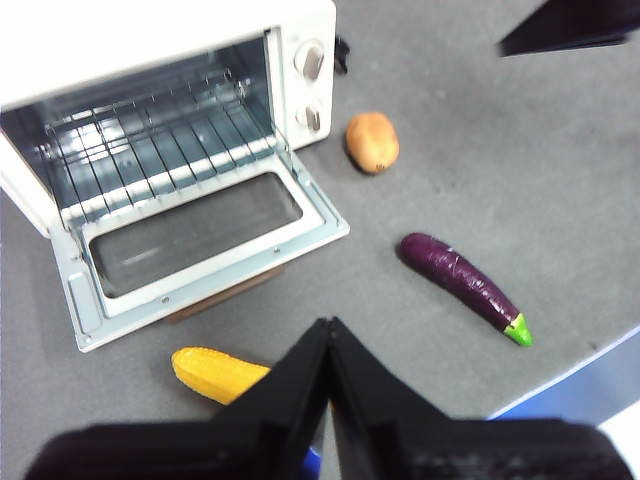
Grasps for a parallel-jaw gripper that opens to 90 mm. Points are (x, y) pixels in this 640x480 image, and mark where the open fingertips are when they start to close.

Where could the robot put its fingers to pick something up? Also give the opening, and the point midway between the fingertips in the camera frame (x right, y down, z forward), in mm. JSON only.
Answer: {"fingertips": [[338, 144], [404, 152]], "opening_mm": 88, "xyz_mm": [57, -122, 596]}

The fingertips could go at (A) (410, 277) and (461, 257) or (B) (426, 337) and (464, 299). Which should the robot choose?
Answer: A

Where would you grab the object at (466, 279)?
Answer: [[455, 316], [471, 256]]

